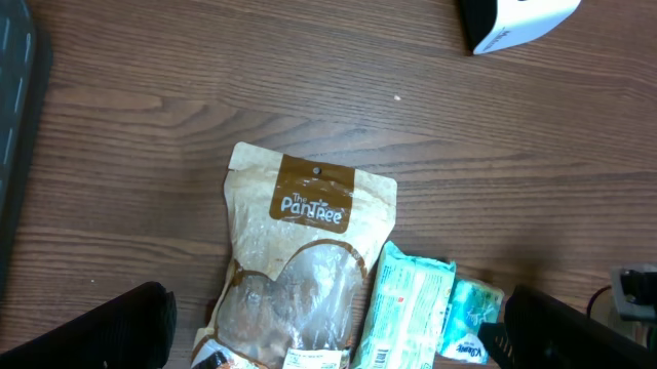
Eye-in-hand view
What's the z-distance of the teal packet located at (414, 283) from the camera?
304mm.
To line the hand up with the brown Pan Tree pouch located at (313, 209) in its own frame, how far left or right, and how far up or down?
Left 15mm, then down 73mm.
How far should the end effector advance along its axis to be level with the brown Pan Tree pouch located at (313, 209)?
179mm.
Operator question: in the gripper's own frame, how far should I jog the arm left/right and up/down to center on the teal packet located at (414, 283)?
Right 76mm, then down 142mm.
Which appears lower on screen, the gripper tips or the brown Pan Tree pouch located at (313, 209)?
The gripper tips.
